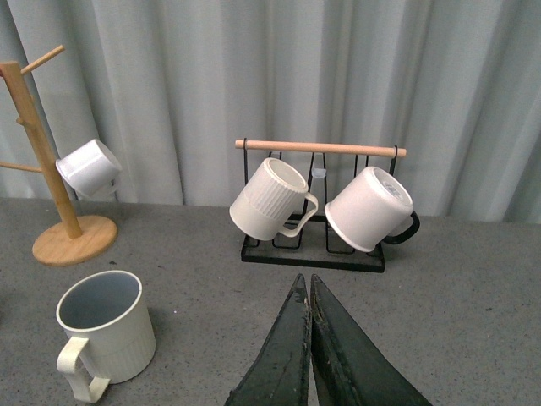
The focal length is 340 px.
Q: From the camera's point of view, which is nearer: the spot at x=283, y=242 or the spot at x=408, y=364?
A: The spot at x=408, y=364.
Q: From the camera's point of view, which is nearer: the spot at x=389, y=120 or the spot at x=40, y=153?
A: The spot at x=40, y=153.
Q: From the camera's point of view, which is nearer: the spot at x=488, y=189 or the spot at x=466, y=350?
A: The spot at x=466, y=350.
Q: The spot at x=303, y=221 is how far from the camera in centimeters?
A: The spot at x=303, y=221 sits about 50.1 cm away.
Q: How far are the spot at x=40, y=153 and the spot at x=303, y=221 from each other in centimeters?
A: It comes to 39.5 cm.
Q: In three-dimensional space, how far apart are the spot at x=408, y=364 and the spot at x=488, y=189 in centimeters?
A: I get 42.0 cm.
